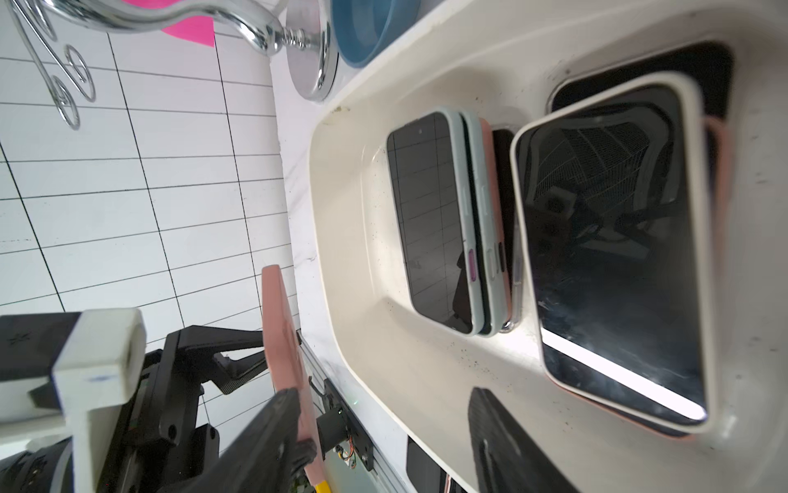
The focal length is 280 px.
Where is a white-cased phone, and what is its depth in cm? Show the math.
Pixel: (610, 256)
Edges: (604, 92), (639, 422)
Size in the image = sqrt((639 - 604)^2 + (422 - 92)^2) = 332 px
True size: about 16.0 cm
Distance from the camera = focal length * true size / size in the image = 280 * 16.0 / 332 = 13.5 cm
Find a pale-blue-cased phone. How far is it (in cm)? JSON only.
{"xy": [431, 221], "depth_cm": 21.2}
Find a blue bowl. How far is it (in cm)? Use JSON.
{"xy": [370, 30], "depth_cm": 30.0}
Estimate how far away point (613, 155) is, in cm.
12.6
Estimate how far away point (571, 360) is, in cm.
16.6
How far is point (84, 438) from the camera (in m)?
0.118
